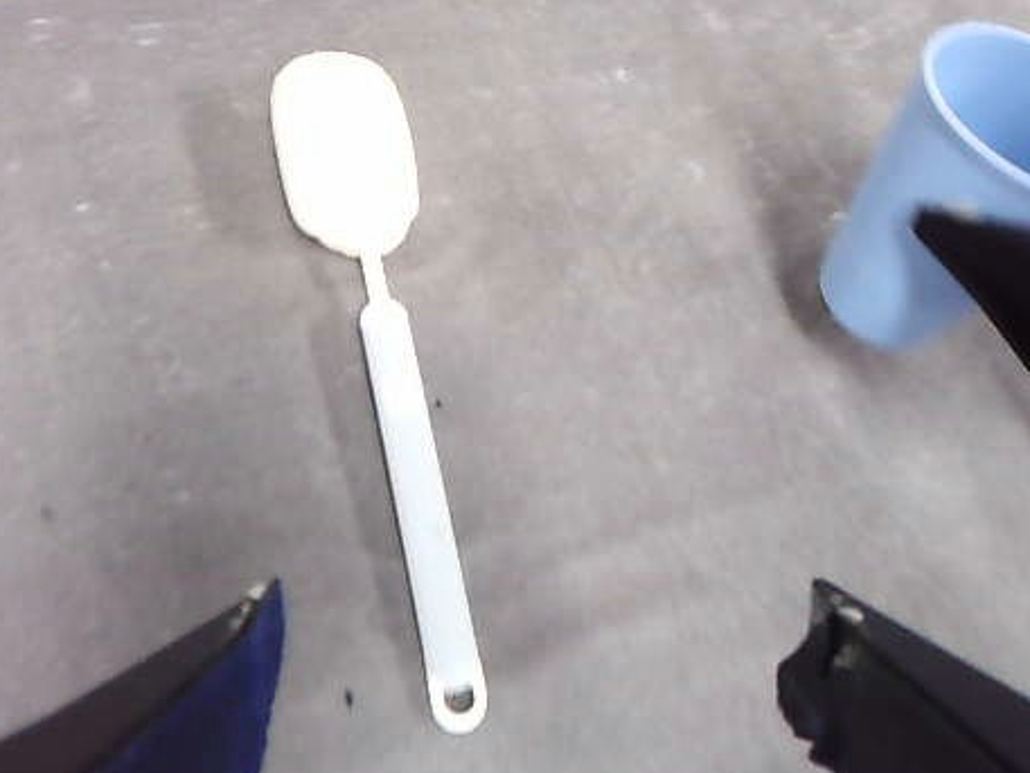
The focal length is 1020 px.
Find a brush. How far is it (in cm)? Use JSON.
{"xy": [397, 413], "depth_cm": 38.5}
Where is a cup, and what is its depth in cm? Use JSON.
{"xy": [979, 174], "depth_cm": 34.5}
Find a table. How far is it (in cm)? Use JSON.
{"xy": [663, 548], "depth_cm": 40.3}
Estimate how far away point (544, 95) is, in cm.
51.2
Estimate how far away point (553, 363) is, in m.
0.435
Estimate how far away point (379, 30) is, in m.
0.510
